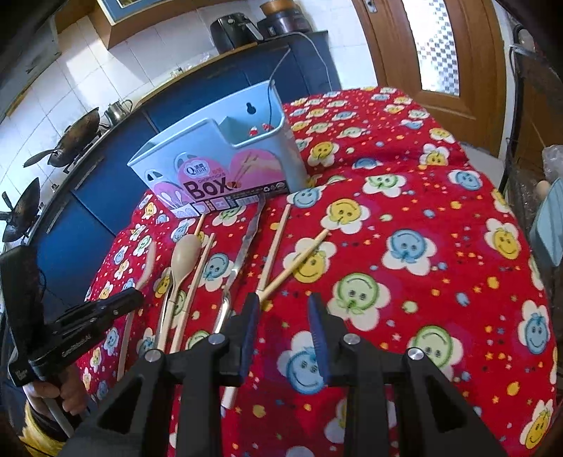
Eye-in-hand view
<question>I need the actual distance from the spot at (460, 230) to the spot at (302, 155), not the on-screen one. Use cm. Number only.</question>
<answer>19.6</answer>
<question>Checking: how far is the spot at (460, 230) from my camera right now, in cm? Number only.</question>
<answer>12.0</answer>
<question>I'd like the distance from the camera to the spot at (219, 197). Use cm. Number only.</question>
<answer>22.9</answer>
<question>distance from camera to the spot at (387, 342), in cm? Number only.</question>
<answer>10.2</answer>
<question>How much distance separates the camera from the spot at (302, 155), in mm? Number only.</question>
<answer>250</answer>
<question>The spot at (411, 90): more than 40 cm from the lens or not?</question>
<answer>Yes</answer>
